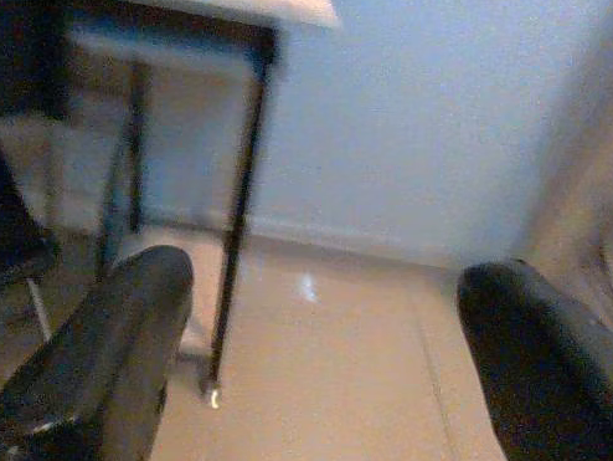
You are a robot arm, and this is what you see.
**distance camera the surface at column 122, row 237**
1007 mm

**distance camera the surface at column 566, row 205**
1056 mm

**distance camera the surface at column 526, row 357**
79 mm

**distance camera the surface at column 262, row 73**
571 mm

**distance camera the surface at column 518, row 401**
79 mm

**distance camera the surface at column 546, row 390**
74 mm

